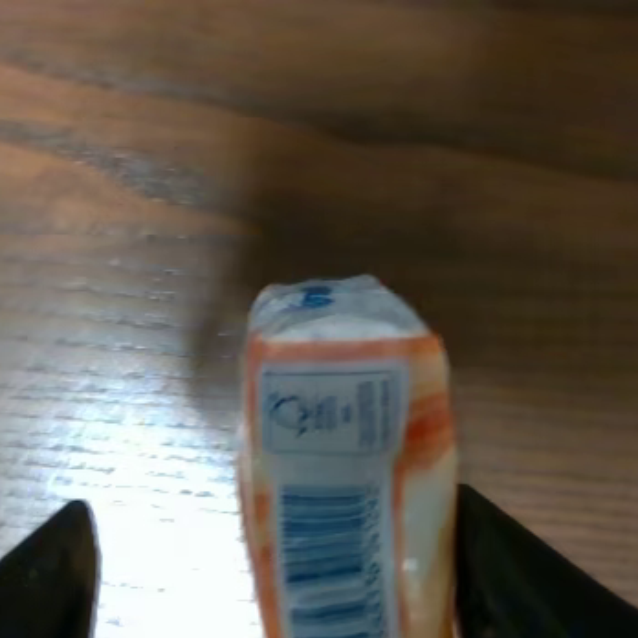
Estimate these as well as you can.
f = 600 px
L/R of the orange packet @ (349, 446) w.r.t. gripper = right
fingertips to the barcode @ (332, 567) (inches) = 1
